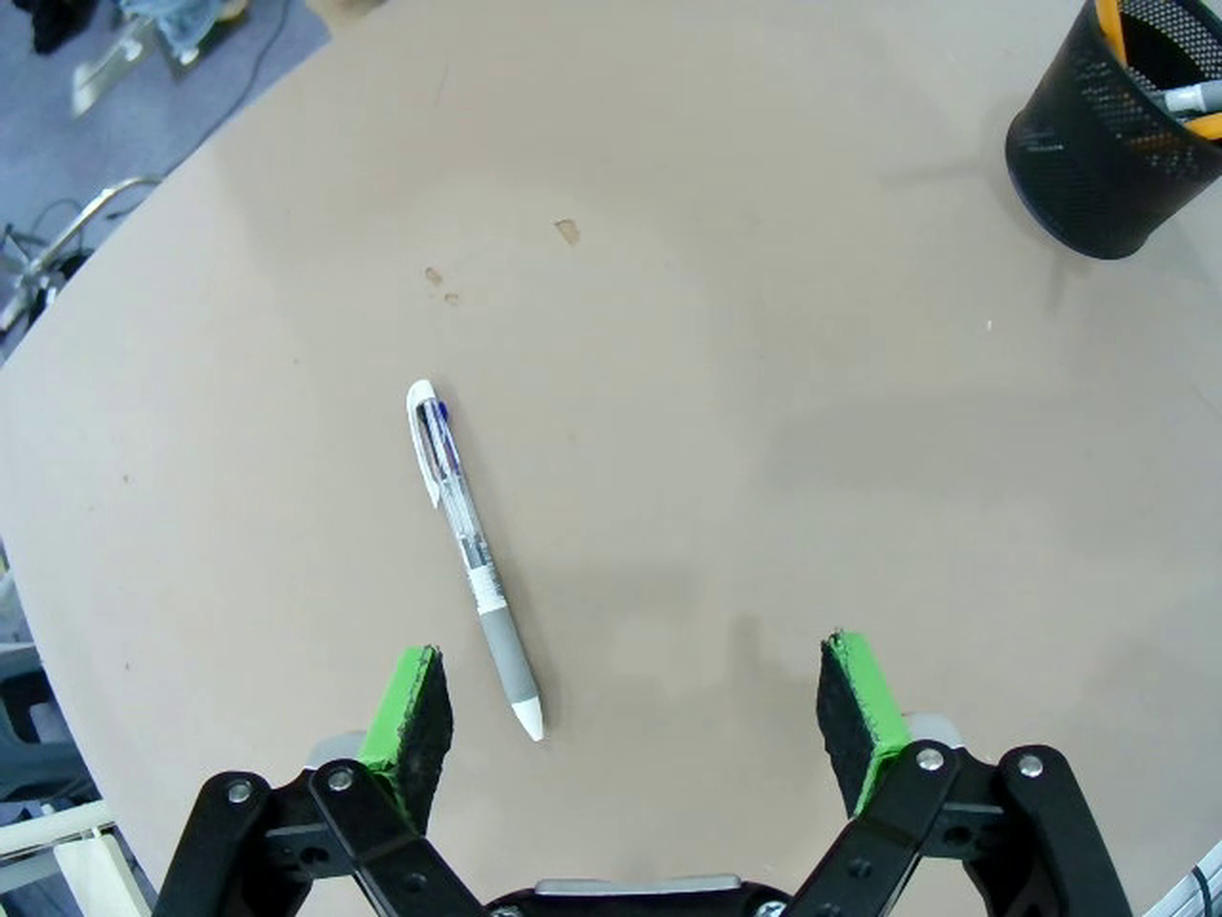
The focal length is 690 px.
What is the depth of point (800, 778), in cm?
22.8
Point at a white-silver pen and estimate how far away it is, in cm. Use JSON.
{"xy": [474, 556], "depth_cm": 24.6}
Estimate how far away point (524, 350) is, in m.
0.259
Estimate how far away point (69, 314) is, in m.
0.303
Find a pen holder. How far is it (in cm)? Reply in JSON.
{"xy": [1112, 132], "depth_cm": 16.4}
